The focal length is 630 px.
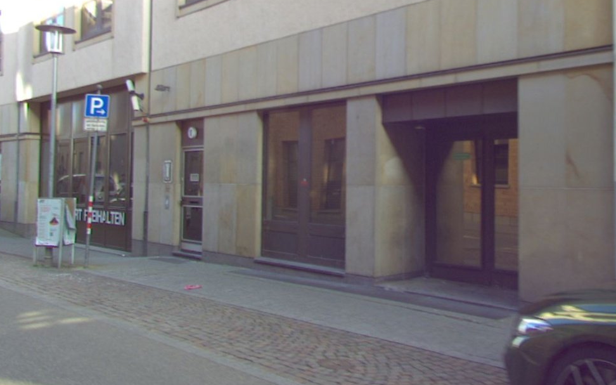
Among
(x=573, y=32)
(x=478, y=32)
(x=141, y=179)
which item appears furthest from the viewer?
(x=141, y=179)

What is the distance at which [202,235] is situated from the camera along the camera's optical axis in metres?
12.7

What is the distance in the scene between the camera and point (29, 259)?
14.8m

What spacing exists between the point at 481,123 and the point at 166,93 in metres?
7.62

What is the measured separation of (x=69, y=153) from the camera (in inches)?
755

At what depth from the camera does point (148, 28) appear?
14789mm

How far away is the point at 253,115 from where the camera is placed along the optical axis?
11.3 m

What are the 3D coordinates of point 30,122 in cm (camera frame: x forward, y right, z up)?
(2084, -850, 214)

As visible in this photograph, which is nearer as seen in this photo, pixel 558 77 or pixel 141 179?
pixel 558 77

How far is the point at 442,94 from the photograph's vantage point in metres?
8.10

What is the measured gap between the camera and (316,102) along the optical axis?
9.90 m

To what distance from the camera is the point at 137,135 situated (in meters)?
15.1

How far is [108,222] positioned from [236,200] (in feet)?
21.8

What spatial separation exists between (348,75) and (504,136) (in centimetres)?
245

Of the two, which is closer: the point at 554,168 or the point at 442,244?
the point at 554,168

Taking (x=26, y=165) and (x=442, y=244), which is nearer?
(x=442, y=244)

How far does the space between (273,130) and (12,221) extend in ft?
43.0

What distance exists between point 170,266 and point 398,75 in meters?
6.48

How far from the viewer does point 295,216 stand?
11243 millimetres

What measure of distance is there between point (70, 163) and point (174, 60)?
275 inches

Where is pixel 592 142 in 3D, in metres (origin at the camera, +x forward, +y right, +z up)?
(6.34, 3.00, 0.51)

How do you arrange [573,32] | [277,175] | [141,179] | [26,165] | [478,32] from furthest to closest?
[26,165], [141,179], [277,175], [478,32], [573,32]

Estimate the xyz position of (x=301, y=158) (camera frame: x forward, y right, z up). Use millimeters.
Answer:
(10482, -90, 541)
